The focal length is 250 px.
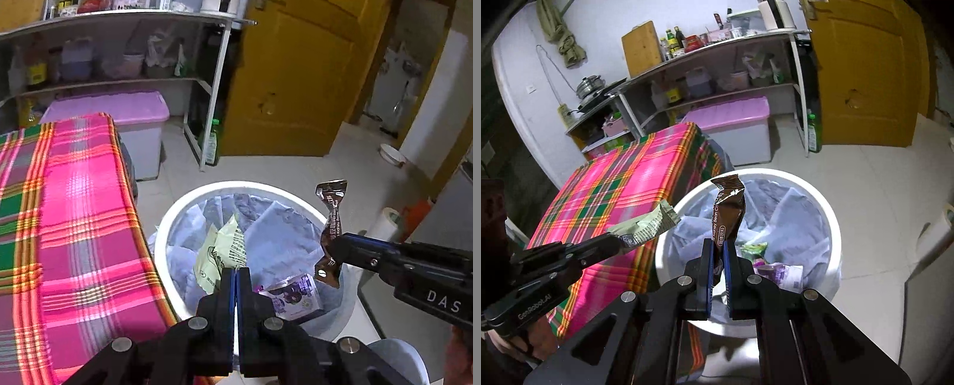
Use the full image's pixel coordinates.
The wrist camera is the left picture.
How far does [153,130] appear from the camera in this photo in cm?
88.0

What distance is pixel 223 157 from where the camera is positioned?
132.6 cm

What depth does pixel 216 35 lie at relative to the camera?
3.560 ft

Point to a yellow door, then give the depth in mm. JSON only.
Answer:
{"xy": [312, 43], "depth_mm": 1042}

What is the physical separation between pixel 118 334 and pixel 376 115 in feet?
11.395

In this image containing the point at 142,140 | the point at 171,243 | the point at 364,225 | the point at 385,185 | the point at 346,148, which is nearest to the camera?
the point at 171,243

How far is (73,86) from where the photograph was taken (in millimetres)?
869

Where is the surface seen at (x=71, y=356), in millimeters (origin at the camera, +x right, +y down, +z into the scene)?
(-117, 112, 112)

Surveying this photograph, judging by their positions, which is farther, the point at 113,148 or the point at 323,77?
the point at 323,77

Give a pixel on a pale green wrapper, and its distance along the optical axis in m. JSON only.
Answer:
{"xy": [218, 250], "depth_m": 0.146}

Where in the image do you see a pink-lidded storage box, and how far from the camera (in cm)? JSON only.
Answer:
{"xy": [129, 118], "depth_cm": 79.9}

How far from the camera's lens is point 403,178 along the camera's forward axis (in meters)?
1.827

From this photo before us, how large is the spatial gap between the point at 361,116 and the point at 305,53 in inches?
76.80

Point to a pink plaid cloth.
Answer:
(21,234)

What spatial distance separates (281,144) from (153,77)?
80.1 cm

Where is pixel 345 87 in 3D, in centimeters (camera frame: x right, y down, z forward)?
(66.7, -65.8, 131.1)

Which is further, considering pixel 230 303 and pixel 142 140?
pixel 142 140

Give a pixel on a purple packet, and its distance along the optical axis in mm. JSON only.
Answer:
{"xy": [294, 296], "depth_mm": 277}

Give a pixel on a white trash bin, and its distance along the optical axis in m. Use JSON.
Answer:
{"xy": [176, 211], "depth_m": 0.278}

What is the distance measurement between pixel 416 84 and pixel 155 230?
3.921 meters

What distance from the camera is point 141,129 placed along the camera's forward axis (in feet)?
2.796

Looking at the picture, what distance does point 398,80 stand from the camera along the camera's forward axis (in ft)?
8.332

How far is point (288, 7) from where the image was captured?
87.2 centimetres
